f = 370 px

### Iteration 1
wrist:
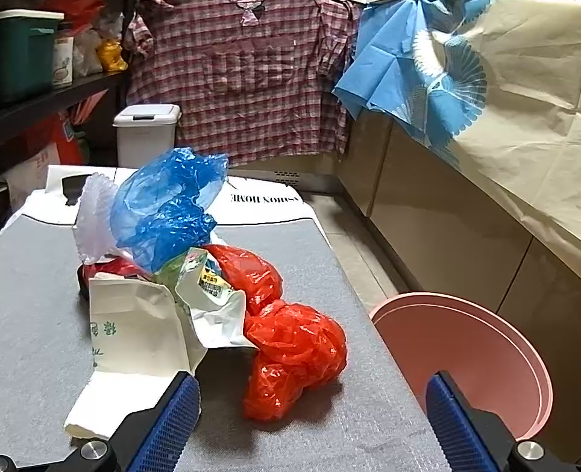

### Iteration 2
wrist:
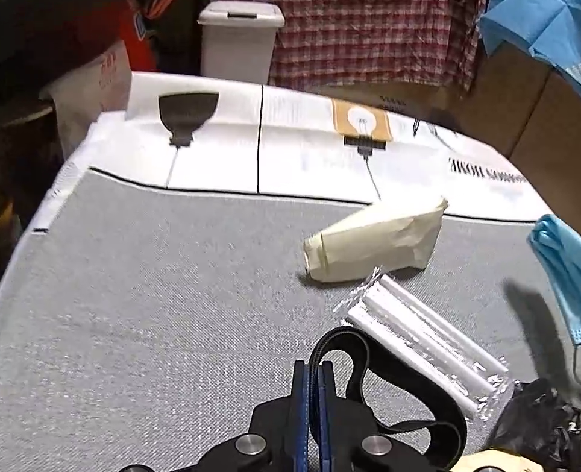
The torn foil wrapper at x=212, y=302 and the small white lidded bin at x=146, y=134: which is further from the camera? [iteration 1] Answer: The small white lidded bin.
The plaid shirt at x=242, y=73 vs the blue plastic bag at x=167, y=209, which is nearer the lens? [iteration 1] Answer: Closer: the blue plastic bag
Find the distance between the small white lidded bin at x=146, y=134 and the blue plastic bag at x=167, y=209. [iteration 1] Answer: About 866 mm apart.
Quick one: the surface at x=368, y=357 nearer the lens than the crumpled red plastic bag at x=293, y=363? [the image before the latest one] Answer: No.
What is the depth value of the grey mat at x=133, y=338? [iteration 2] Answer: Roughly 164 mm.
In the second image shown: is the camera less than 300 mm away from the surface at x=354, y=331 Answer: Yes.
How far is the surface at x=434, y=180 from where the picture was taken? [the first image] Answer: Maybe 789 mm.
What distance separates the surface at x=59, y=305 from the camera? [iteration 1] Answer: The depth is 310 mm.
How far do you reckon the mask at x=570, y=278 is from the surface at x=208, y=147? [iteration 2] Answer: The distance is about 285 mm.
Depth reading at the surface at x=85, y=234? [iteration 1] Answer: I'd say 267 mm.
